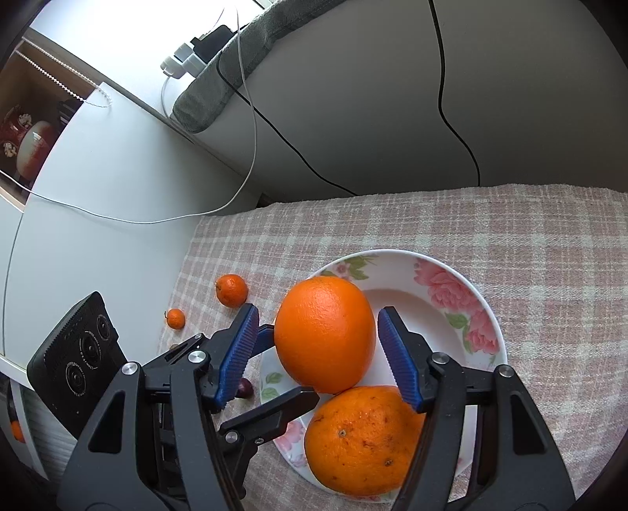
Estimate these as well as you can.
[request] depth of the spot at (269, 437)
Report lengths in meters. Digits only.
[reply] 0.089
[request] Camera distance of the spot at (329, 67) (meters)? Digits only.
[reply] 0.213
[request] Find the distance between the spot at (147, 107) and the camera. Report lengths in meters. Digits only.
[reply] 0.356
